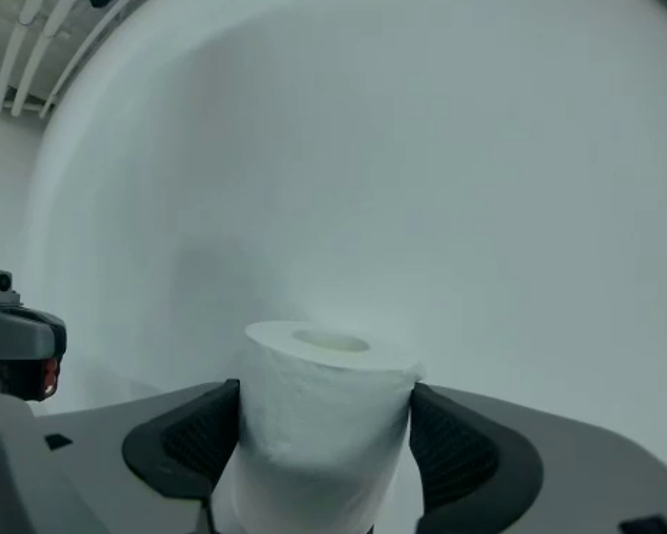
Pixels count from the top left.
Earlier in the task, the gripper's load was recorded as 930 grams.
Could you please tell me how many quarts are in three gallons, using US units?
There are 12 US quarts in three US gallons.
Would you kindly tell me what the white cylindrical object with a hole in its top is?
A roll of toilet paper.
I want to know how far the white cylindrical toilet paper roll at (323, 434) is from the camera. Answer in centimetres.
5.9
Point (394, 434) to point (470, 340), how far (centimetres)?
9.2
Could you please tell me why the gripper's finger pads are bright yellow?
The gripper's finger pads are actually black, not bright yellow.
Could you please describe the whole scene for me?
A gripper with grey fingers and black pads is holding a white paper roll upright. Behind it is a large, plain pale surface, with some pipes visible near the ceiling at the top left. Part of another grey and black device can be seen at the left edge.
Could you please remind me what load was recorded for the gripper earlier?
The recorded load was 930 grams.
